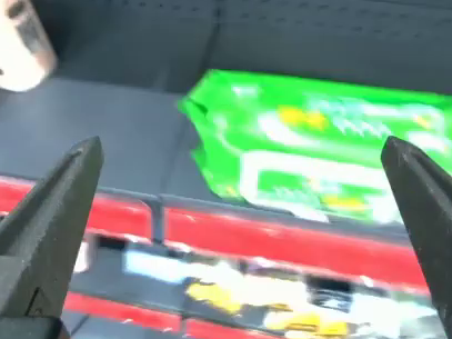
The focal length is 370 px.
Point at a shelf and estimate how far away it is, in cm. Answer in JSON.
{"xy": [91, 112], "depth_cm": 40.6}
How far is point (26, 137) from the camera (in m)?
0.386
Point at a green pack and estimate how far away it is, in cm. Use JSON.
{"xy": [335, 151], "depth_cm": 25.8}
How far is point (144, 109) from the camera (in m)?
0.409
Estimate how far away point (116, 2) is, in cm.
51.6
